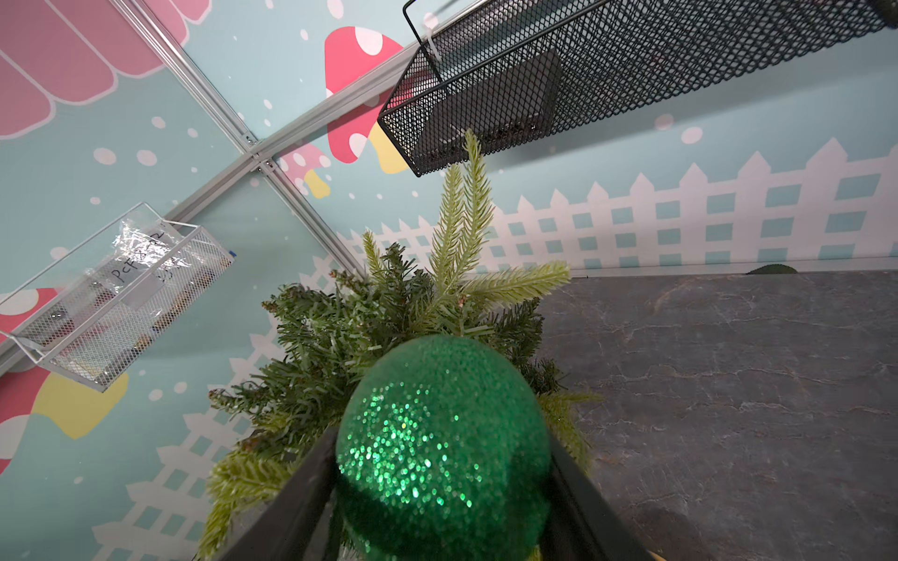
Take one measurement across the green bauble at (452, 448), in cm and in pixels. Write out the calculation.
Actual size ~ 5.4 cm
Endpoints: (336, 448), (549, 448)
Size in pixels = 549 - 336 = 213 px
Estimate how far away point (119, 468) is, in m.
0.559
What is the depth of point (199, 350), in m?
0.661
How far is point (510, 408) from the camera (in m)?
0.079
